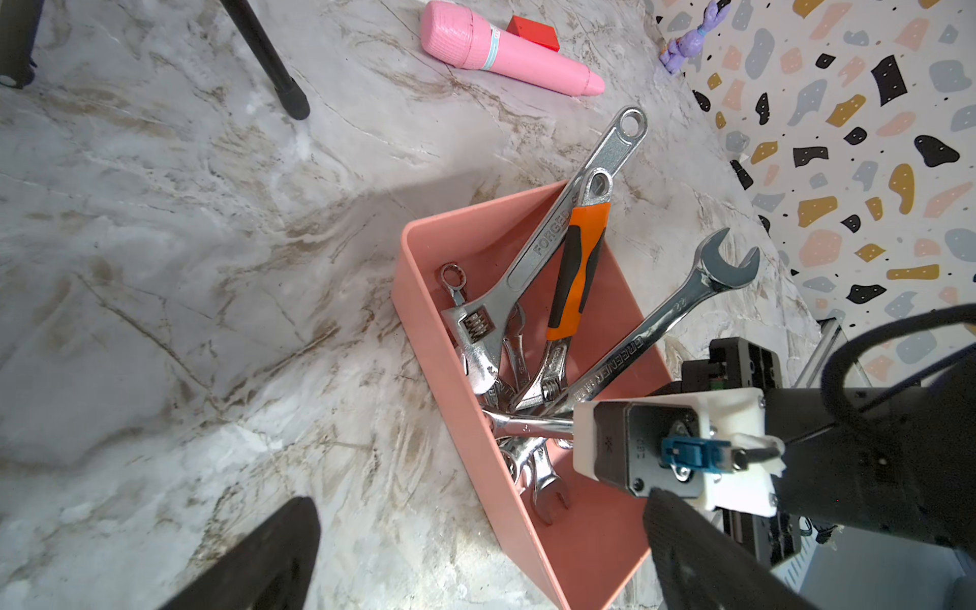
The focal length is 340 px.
### how much sideways and how much vertical for the gripper to target the salmon-pink storage box at [581, 555]
Reply in plain English.
Depth aside, aligning with the salmon-pink storage box at [581, 555] needs a move of 6.7 centimeters right and 15.5 centimeters down.

### Guess how far the salmon-pink storage box at [581, 555] is from the lens. Reply in plain English.
The estimated depth of the salmon-pink storage box at [581, 555] from the camera is 23.4 centimeters.

### Sideways distance, fingertips to the long adjustable wrench at [476, 321]? Reply in plain English.
For the fingers to line up with the long adjustable wrench at [476, 321], the hand should shift 0.5 centimeters left.

### Distance the end effector must still advance to come level with the long adjustable wrench at [476, 321]? Reply in plain English.
The forward distance from the fingertips along the gripper's pointing direction to the long adjustable wrench at [476, 321] is 16.1 centimeters.

